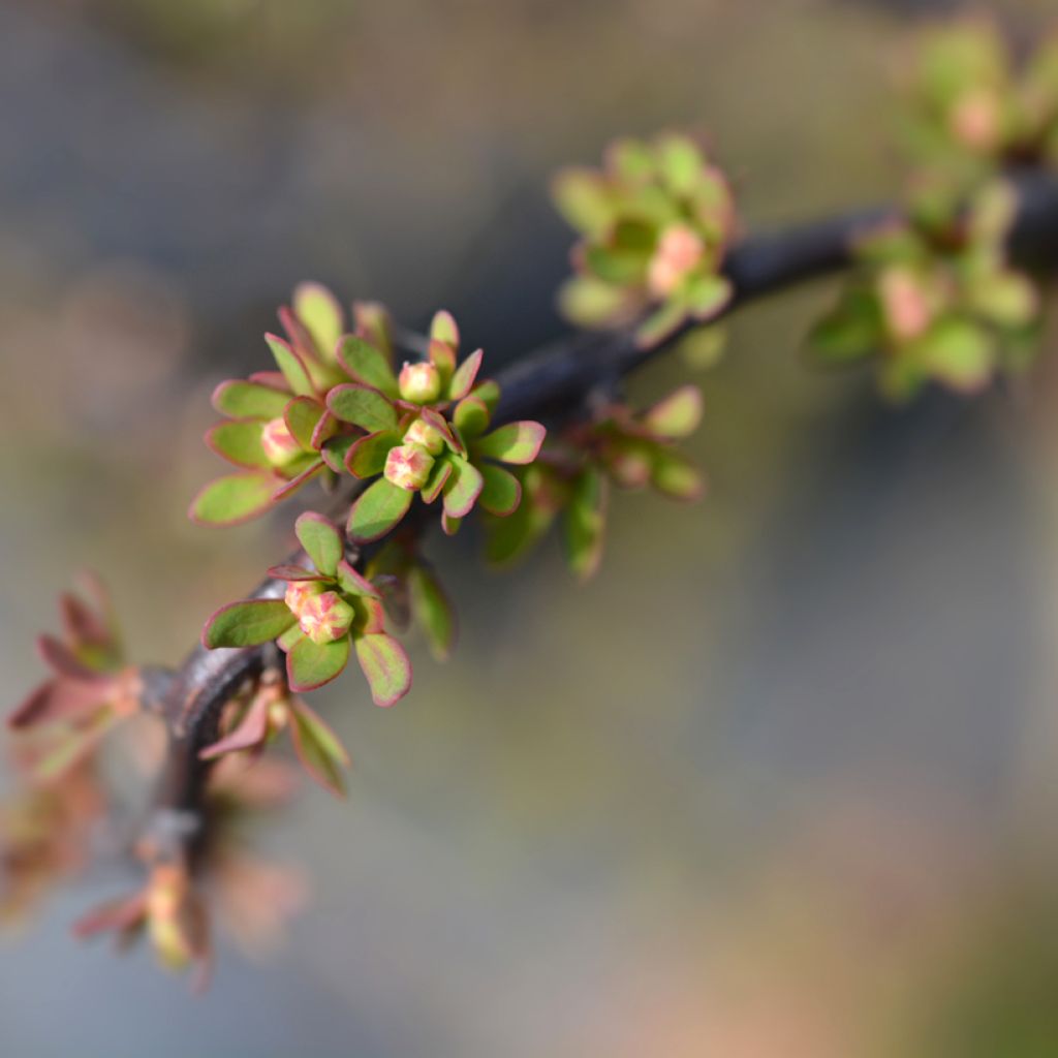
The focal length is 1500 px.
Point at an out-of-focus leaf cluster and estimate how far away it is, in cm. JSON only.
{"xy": [647, 237], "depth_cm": 13.1}
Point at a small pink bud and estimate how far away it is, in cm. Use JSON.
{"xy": [674, 258], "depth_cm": 12.7}
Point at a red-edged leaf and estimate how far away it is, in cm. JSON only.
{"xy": [318, 748], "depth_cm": 10.8}
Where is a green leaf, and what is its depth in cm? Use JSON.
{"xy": [585, 524], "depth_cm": 11.7}
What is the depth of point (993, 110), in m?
0.158
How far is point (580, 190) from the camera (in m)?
0.137
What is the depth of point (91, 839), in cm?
14.4
